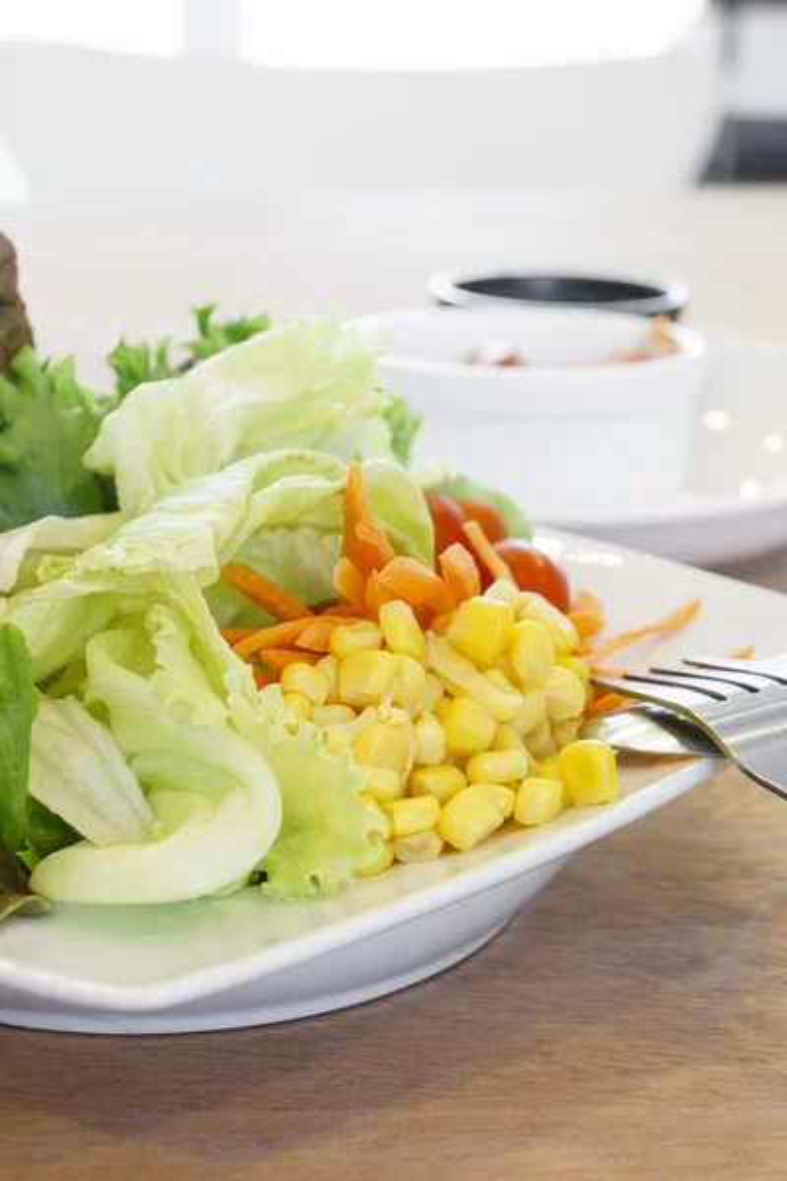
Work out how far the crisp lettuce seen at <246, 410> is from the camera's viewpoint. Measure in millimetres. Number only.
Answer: 500
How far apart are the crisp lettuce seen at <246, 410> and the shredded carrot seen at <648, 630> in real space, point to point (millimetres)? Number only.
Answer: 89
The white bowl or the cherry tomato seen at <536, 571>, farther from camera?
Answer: white bowl
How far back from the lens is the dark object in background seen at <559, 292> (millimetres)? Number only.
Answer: 791
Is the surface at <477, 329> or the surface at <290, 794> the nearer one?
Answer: surface at <290, 794>
